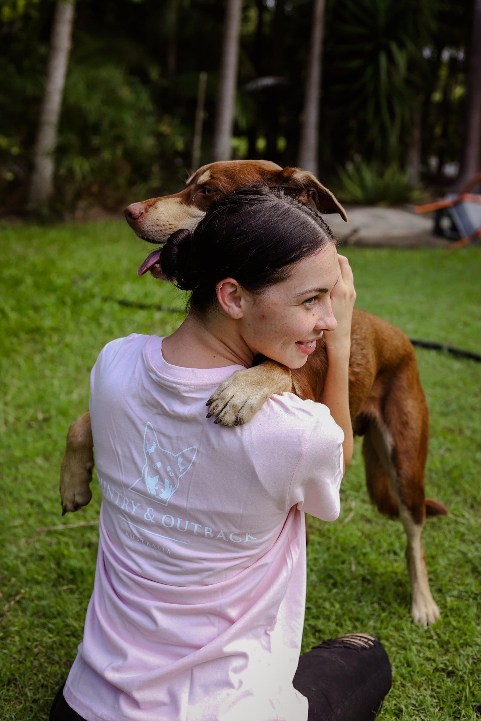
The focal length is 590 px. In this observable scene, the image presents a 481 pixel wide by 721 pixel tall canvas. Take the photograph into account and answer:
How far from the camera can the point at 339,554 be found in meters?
3.00

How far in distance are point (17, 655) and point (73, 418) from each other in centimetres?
198

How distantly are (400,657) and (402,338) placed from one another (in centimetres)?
138

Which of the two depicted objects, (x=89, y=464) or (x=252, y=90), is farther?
(x=252, y=90)

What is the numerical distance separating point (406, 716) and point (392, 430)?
1.14 metres

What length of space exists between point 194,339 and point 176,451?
11.4 inches

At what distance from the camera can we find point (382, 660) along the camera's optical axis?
2.10 meters

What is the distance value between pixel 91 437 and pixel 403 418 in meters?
1.47

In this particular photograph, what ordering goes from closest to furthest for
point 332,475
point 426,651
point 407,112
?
point 332,475 < point 426,651 < point 407,112

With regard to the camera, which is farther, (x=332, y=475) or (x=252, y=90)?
(x=252, y=90)

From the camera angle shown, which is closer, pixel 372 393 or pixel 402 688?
pixel 402 688

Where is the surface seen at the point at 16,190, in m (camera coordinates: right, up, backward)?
(-4.37, 3.32, -11.50)

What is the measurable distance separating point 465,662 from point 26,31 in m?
12.2

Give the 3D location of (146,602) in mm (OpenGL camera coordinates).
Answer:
(-226, -583, -1422)

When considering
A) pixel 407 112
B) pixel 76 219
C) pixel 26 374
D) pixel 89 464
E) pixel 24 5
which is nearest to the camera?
pixel 89 464

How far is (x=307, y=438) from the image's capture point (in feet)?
4.26

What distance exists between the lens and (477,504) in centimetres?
346

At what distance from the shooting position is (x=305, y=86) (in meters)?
13.4

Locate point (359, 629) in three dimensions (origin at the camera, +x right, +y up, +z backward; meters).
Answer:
(0.52, -1.18, -2.58)

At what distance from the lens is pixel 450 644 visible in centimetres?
252

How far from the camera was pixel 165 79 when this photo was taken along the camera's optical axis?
46.1 feet

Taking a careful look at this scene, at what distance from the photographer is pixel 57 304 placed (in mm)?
5941

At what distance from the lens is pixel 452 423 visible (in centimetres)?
439
